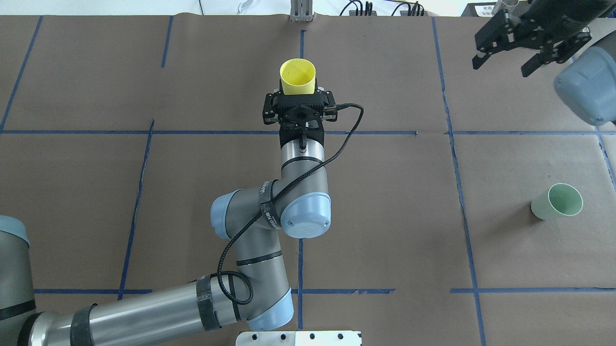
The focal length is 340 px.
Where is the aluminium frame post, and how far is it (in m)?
(301, 10), 0.993 m
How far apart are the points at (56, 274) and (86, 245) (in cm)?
8.5
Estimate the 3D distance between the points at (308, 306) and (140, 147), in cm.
58.4
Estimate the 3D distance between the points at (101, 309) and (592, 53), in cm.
69.0
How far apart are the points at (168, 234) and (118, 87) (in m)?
0.458
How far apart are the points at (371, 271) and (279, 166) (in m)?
0.338
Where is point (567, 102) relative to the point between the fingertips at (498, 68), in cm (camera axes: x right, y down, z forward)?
-2.2, 9.5, -18.1
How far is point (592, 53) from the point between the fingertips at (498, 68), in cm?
22.2
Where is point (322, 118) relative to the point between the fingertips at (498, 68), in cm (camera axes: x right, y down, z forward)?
-29.5, 7.4, 6.4
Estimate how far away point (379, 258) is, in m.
0.785
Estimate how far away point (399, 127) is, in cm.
90.3
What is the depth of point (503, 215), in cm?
82.2
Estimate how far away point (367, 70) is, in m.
0.970
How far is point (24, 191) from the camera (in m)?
0.827
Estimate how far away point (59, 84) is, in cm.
93.9
